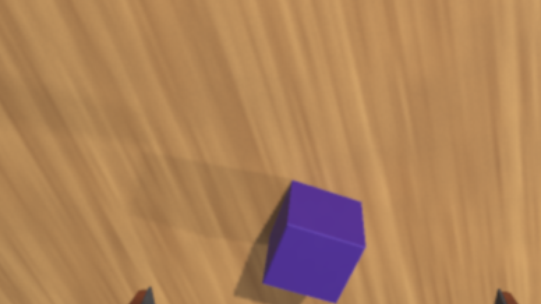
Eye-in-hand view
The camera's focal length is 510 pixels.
Q1. How far must you still advance to be level with the cube, in cm?
A1. 2.8

Q2. wrist view, fingers at point (x=18, y=11), up or down?
A2. up

Q3. Checking: how far is point (x=69, y=255) from my camera right now, in cm?
A3. 19.7

